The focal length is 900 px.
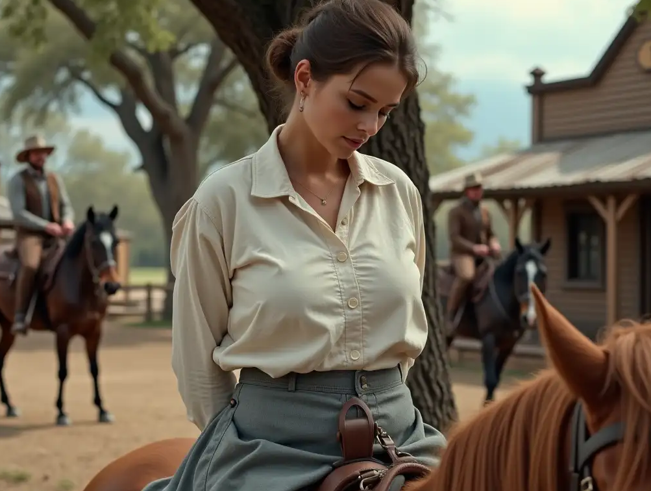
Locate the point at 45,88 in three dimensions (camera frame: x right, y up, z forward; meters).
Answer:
(-8.30, 4.64, 26.81)

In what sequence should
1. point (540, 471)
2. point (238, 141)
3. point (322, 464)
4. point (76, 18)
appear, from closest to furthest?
point (540, 471)
point (322, 464)
point (76, 18)
point (238, 141)

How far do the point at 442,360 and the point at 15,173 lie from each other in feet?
20.0

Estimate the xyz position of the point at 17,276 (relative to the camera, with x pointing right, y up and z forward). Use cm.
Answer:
(-333, -34, 977)

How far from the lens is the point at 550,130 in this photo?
19.1m

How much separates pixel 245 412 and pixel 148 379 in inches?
449

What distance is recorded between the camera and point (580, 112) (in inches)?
727

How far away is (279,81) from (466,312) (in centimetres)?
918

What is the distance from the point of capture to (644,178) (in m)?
13.8

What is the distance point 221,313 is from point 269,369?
204 mm

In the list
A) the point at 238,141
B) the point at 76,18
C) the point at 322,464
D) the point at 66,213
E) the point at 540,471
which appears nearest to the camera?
the point at 540,471

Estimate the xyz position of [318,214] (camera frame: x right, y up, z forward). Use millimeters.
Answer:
(-16, 70, 2061)

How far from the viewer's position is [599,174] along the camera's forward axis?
15080 millimetres

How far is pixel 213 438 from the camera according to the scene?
203 cm

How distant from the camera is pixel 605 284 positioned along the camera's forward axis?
16753mm

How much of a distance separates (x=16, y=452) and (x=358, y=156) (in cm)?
666

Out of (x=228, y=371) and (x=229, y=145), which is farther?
(x=229, y=145)

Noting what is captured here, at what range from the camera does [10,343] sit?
33.5 ft

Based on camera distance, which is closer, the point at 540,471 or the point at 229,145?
the point at 540,471

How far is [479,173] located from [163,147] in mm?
11320

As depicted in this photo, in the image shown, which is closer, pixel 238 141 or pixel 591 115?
pixel 591 115

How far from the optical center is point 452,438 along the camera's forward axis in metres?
1.79

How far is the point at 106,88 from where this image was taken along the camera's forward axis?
1089 inches
